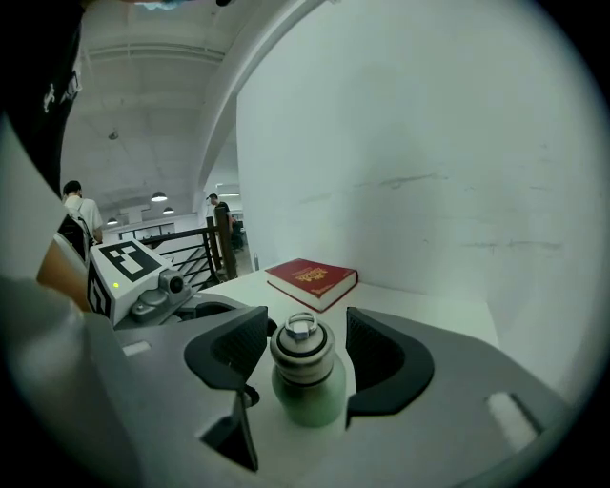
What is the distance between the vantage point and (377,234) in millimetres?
364

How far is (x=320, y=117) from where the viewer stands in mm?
399

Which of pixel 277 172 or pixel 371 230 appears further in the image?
pixel 277 172

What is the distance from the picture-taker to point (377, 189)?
33.8 centimetres

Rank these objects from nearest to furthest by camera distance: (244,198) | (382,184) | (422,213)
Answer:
1. (422,213)
2. (382,184)
3. (244,198)

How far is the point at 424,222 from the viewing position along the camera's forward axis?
0.27 meters

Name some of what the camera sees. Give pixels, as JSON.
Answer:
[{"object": "lid", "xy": [300, 345]}]

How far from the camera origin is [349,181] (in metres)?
0.39

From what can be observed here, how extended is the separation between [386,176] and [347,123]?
204mm

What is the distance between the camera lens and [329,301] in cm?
33.5

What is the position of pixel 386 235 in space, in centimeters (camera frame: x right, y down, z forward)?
(21.4, -1.2, 34.8)

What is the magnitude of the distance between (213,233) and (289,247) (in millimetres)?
1795

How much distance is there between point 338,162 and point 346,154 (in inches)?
1.30

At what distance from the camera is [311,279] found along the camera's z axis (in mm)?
400

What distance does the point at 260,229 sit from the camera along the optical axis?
84.5 cm

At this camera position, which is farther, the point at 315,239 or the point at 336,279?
the point at 315,239

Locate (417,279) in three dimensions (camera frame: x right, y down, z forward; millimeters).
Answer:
(286, 100, 303)

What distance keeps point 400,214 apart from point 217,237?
2371 millimetres
